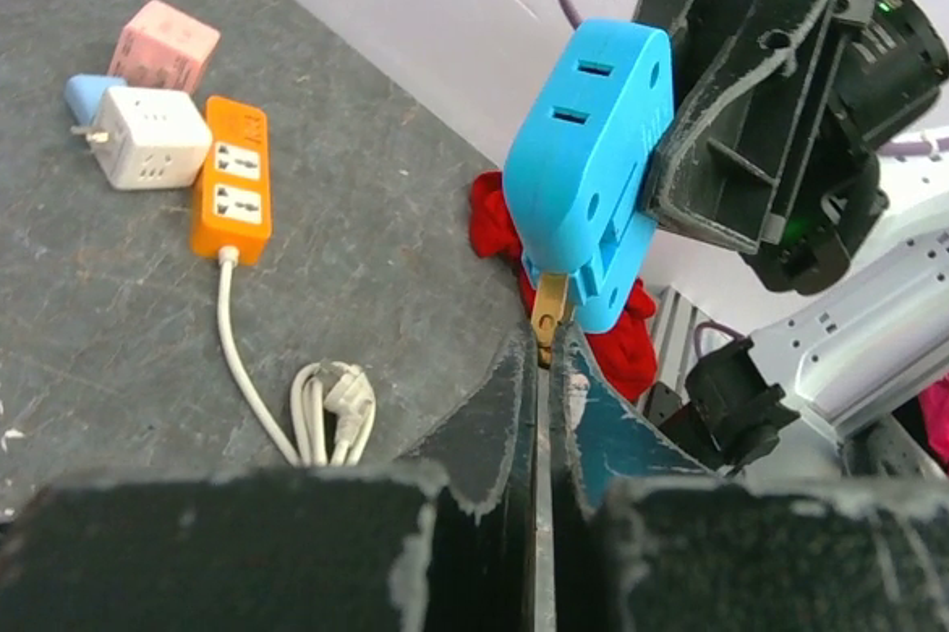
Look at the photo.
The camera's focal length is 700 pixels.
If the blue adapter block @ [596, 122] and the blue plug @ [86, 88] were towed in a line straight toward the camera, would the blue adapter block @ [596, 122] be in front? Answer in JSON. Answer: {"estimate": "yes"}
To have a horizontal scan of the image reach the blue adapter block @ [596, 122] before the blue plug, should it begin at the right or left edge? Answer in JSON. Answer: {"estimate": "right"}
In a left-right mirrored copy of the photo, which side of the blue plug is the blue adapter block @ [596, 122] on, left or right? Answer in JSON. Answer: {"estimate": "left"}
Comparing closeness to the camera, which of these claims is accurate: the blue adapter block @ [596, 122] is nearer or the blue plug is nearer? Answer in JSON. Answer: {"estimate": "the blue adapter block is nearer"}
